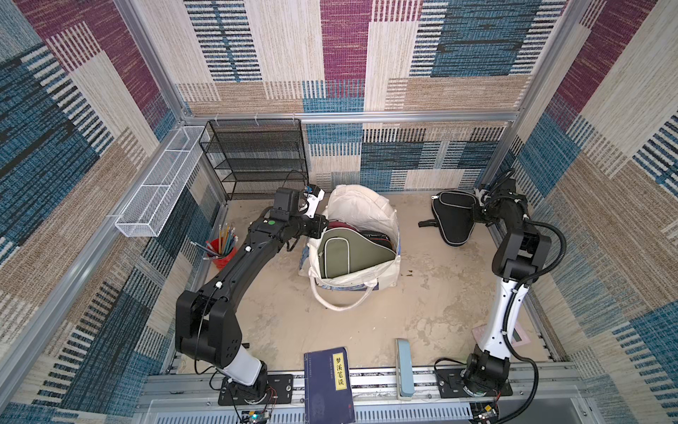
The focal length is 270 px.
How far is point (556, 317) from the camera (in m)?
0.85
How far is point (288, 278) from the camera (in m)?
0.97
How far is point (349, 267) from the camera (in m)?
0.86
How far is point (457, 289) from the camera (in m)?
0.94
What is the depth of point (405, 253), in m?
1.03
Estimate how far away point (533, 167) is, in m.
0.92
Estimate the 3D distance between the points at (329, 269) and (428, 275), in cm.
37.5
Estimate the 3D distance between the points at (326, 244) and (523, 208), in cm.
57.7
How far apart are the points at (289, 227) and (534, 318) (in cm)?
89.4
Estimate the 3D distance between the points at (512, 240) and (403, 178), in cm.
63.0
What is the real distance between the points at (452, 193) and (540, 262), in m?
0.54
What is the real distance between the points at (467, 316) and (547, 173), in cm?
52.7
